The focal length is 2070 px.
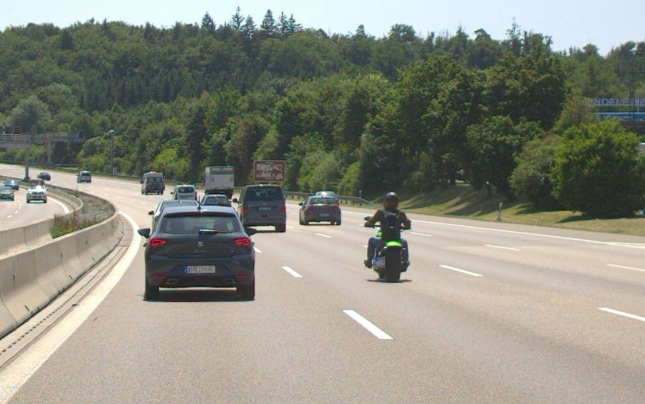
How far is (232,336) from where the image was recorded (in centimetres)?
2281

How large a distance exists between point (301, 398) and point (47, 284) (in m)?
13.1

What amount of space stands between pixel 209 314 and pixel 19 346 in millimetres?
6149

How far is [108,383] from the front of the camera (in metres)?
16.8

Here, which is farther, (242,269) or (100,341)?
(242,269)

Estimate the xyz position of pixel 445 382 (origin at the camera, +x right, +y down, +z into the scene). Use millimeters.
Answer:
(1017, 1485, 17157)

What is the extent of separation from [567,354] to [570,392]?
3.76 m

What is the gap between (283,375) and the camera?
58.2 feet

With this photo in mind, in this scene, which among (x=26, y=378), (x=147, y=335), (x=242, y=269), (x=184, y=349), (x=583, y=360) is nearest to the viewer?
(x=26, y=378)

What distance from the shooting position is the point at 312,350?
815 inches

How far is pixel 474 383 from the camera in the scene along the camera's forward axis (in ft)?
56.2

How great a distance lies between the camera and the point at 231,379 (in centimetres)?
1729

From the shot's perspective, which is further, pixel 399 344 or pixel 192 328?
pixel 192 328

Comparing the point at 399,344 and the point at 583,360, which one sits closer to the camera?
the point at 583,360

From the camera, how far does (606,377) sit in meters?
17.8

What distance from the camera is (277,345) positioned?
69.5 feet

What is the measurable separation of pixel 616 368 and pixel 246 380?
3.50 meters

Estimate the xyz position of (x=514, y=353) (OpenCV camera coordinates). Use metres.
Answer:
(1.89, 1.48, 20.46)

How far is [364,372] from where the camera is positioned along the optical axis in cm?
1799

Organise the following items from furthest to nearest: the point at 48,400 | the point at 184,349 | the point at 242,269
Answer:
the point at 242,269 > the point at 184,349 > the point at 48,400

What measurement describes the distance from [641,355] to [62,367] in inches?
225

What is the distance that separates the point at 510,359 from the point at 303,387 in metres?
3.43

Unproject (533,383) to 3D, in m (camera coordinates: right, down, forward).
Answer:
(1.74, 1.48, 17.12)
